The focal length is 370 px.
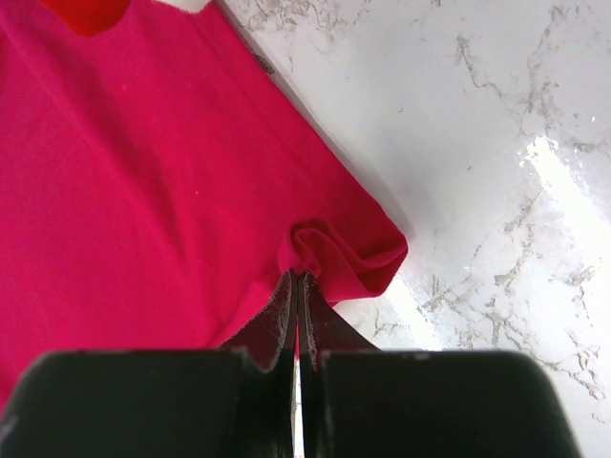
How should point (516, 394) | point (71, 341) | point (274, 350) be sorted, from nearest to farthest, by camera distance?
point (516, 394)
point (274, 350)
point (71, 341)

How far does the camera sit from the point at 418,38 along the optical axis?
6.00 inches

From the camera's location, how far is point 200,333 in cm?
25.2

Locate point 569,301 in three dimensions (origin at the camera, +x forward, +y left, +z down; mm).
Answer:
(155, -112, 30)

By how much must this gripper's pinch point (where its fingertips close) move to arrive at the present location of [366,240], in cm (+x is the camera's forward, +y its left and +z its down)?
(3.2, -3.2, -1.5)

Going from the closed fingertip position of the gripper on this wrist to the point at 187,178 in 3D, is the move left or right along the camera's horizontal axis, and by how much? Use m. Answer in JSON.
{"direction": "left", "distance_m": 0.066}

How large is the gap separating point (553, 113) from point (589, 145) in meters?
0.02

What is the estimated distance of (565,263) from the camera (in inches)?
5.99

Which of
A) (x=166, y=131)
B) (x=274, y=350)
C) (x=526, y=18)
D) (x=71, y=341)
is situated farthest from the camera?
(x=71, y=341)

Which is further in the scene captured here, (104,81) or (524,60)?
(104,81)

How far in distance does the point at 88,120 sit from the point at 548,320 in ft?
0.89

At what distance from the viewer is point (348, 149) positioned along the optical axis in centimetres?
17.8

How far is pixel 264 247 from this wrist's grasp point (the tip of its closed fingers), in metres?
0.07

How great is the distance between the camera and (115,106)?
226 millimetres

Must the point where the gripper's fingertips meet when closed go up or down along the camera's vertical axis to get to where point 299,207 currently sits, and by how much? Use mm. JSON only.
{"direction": "up", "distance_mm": 32}

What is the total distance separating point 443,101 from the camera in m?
0.15

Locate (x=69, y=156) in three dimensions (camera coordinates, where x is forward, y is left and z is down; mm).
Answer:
(263, 167, -52)

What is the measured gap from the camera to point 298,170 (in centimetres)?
18.8

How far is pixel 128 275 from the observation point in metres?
0.27

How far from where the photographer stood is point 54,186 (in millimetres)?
280

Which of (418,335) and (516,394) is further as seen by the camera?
(418,335)

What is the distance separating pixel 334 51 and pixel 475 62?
0.06m

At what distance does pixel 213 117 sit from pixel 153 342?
0.18 m

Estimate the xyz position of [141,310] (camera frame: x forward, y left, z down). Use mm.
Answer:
(274, 120, 60)

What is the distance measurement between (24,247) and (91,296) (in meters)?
0.09

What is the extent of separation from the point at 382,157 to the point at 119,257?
202mm

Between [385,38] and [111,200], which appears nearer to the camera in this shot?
[385,38]
